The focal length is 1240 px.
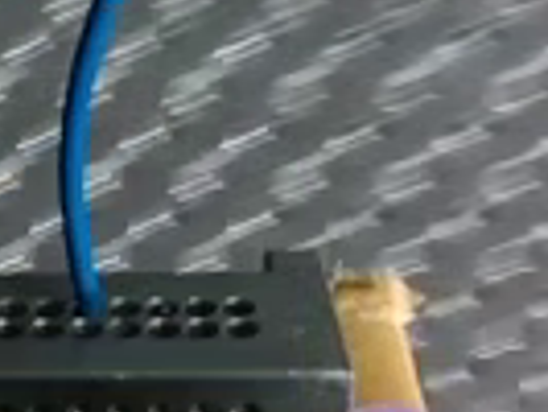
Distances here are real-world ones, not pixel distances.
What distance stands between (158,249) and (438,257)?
5.6 cm

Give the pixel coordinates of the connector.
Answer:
(121, 339)

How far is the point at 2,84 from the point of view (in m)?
0.229

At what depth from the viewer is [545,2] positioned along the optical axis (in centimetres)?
22.7

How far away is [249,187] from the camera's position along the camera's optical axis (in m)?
0.243

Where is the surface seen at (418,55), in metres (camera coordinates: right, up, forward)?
(0.026, 0.028, 0.231)

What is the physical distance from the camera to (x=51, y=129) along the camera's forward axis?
23.5 centimetres

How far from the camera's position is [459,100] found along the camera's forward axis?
0.236 m

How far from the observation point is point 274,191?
24.4 cm

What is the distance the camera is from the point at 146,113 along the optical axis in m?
0.234

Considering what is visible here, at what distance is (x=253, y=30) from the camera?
0.226 metres

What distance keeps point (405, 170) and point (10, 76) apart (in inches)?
3.07

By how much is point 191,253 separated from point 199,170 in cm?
2.0

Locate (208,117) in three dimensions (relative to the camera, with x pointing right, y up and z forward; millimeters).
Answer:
(-12, 17, 235)

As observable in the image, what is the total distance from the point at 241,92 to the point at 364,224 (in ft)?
0.125
